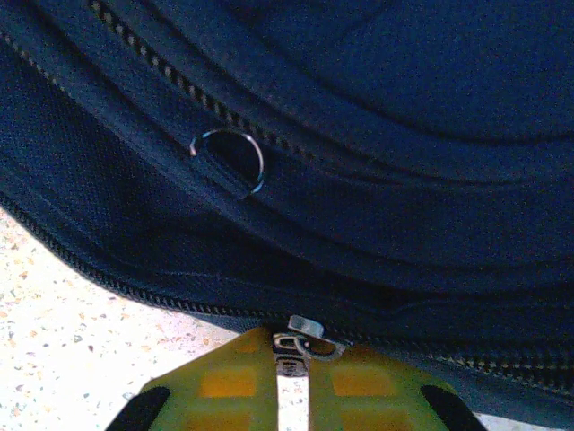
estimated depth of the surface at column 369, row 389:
0.072 meters
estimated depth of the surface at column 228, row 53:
0.069 meters
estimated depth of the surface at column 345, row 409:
0.057 meters
